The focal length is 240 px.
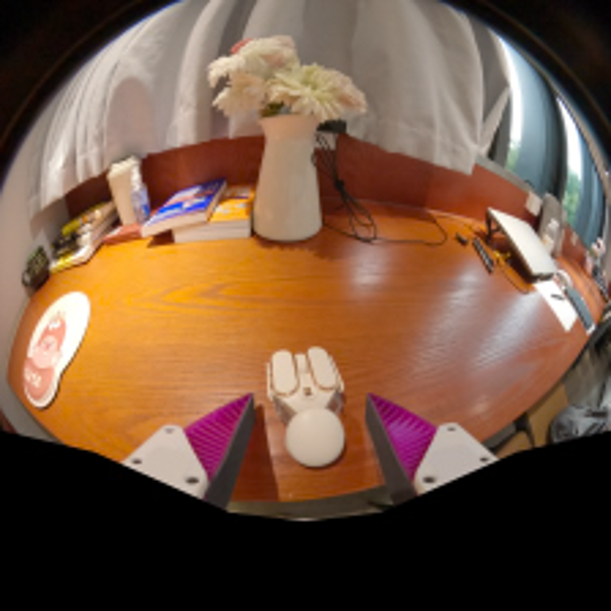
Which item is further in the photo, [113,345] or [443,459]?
[113,345]

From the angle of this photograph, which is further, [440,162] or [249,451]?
[440,162]

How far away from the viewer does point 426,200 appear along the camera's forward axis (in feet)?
1.928

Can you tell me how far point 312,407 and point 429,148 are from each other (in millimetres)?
516

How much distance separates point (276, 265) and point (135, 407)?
273mm

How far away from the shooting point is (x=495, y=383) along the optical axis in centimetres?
21.5

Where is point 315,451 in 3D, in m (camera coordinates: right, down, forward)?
(0.006, 0.102, 0.144)

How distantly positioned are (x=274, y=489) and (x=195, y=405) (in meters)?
0.106

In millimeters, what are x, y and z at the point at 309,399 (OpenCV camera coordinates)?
(3, 73, 173)

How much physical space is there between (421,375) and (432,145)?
45.3cm

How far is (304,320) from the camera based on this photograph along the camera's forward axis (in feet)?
0.917

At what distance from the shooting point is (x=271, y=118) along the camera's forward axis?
25.9 centimetres

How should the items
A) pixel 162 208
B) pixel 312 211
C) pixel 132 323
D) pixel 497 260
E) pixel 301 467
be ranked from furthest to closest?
pixel 497 260 > pixel 162 208 > pixel 312 211 > pixel 132 323 > pixel 301 467

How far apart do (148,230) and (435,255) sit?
0.558 m

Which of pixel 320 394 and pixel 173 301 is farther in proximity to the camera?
pixel 173 301

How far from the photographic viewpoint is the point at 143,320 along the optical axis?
0.855 ft

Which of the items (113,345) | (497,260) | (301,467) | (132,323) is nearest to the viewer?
(301,467)

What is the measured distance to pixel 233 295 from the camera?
30.2cm

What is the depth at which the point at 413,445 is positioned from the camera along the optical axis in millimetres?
86

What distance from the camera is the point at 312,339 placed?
0.260 m

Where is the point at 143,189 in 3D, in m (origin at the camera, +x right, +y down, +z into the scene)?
(-0.341, -0.241, 0.366)

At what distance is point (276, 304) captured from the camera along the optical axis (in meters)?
0.296

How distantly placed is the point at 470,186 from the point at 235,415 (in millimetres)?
829
